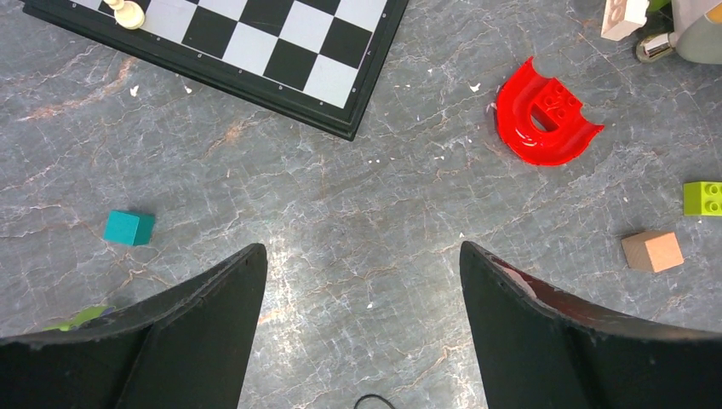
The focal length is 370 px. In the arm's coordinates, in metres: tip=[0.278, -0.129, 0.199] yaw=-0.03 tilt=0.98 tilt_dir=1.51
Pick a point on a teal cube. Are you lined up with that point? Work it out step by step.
Teal cube: pixel (128, 227)
Where the gripper would land if lowered vertically: (352, 246)
Error right in the picture ≈ -0.184 m
Error up in the picture ≈ 0.017 m
Picture right, in the arm's axes = (cos(yaw), sin(yaw)) = (cos(-0.03), sin(-0.03)) = (1.000, -0.030)
Picture up, in the arm's axes = (-sin(yaw), cos(yaw)) = (0.030, 1.000)
Move = error right × picture right + error up × picture up = -0.184 × (1.000, -0.030) + 0.017 × (0.030, 1.000) = (-0.183, 0.023) m
Target = tip + move = (0.278, -0.129) + (-0.183, 0.023) = (0.095, -0.106) m
Distance to move = √((-0.183)² + 0.023²) = 0.184 m
Lined up (within 0.02 m)? 0.184 ≥ 0.02, so no
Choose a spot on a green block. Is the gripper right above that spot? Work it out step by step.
Green block: pixel (702, 192)
Where the gripper would land if lowered vertically: (352, 246)
Error right in the picture ≈ 0.329 m
Error up in the picture ≈ 0.050 m
Picture right, in the arm's axes = (cos(yaw), sin(yaw)) = (cos(-0.03), sin(-0.03)) = (1.000, -0.030)
Picture up, in the arm's axes = (-sin(yaw), cos(yaw)) = (0.030, 1.000)
Move = error right × picture right + error up × picture up = 0.329 × (1.000, -0.030) + 0.050 × (0.030, 1.000) = (0.331, 0.040) m
Target = tip + move = (0.278, -0.129) + (0.331, 0.040) = (0.609, -0.089) m
Distance to move = √(0.331² + 0.040²) = 0.333 m
Lined up (within 0.02 m)? 0.333 ≥ 0.02, so no
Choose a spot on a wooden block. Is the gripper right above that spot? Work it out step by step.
Wooden block: pixel (653, 251)
Where the gripper would land if lowered vertically: (352, 246)
Error right in the picture ≈ 0.267 m
Error up in the picture ≈ -0.005 m
Picture right, in the arm's axes = (cos(yaw), sin(yaw)) = (cos(-0.03), sin(-0.03)) = (1.000, -0.030)
Picture up, in the arm's axes = (-sin(yaw), cos(yaw)) = (0.030, 1.000)
Move = error right × picture right + error up × picture up = 0.267 × (1.000, -0.030) + (-0.005) × (0.030, 1.000) = (0.267, -0.013) m
Target = tip + move = (0.278, -0.129) + (0.267, -0.013) = (0.545, -0.142) m
Distance to move = √(0.267² + (-0.013)²) = 0.267 m
Lined up (within 0.02 m)? 0.267 ≥ 0.02, so no
